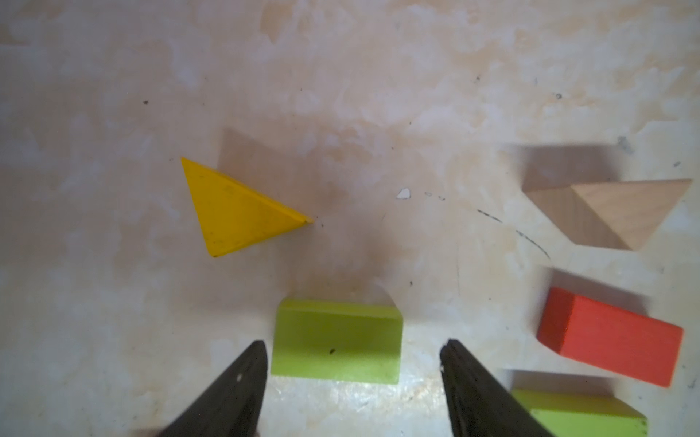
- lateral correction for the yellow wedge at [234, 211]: Left.
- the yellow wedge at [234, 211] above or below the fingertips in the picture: Above.
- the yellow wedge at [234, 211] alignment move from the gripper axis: 4.8 centimetres to the left and 4.4 centimetres up.
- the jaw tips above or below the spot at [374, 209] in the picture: Below.
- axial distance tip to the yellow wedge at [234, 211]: 2.7 centimetres.
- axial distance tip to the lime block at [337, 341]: 1.2 centimetres.
